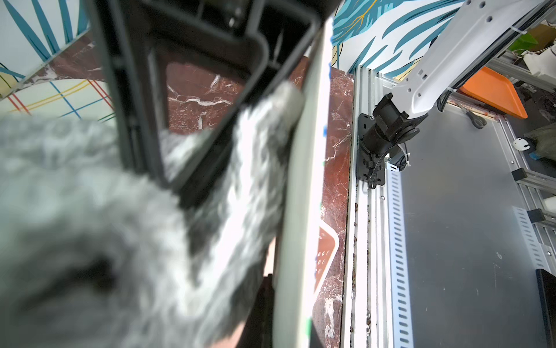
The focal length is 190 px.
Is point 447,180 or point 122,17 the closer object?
point 122,17

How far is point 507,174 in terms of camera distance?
58.0 centimetres

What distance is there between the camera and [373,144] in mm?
463

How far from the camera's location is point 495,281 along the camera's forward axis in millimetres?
425

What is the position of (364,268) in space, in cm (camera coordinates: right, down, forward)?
(16.9, 17.5, 38.1)

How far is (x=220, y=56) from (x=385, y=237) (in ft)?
1.511

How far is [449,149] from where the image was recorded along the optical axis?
576mm

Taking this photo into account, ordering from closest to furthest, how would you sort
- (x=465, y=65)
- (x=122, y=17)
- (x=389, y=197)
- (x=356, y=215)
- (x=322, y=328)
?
1. (x=122, y=17)
2. (x=465, y=65)
3. (x=322, y=328)
4. (x=356, y=215)
5. (x=389, y=197)

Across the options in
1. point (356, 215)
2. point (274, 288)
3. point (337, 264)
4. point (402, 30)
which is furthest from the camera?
point (402, 30)

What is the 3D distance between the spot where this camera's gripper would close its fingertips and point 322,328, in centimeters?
30.9

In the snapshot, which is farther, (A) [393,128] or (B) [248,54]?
(A) [393,128]

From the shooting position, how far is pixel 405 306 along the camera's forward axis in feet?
1.200

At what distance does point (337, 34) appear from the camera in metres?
0.600

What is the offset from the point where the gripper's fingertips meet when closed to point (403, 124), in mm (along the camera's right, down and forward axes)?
(234, -136, 267)

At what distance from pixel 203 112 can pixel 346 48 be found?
49.5 centimetres

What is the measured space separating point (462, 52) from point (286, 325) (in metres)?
0.370

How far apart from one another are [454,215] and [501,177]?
0.255m

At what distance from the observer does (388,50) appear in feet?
1.988

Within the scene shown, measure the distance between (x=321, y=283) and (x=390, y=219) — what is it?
0.241 metres

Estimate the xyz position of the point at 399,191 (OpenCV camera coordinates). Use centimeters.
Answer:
(29.6, 4.1, 47.4)

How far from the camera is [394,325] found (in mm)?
348

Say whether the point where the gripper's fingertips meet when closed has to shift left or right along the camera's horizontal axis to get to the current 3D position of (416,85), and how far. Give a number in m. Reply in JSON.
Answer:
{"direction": "right", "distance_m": 0.230}

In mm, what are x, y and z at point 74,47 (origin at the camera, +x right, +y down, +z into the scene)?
(-472, -273, 451)

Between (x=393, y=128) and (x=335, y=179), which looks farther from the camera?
(x=335, y=179)

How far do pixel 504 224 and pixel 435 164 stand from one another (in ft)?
0.685

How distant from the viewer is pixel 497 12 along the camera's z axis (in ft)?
0.726

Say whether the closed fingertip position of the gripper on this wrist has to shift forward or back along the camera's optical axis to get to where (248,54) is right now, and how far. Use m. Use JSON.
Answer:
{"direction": "back", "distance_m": 0.034}
